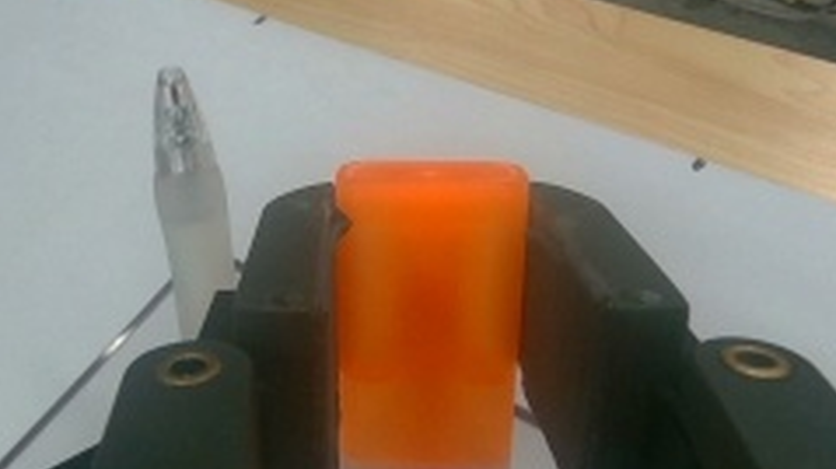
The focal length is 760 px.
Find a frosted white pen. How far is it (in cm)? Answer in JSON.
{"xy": [187, 169], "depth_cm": 12.0}
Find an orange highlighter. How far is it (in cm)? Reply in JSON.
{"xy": [438, 211], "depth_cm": 9.5}
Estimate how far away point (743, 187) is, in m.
0.26
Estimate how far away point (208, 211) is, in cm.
12.3
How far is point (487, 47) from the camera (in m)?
0.35
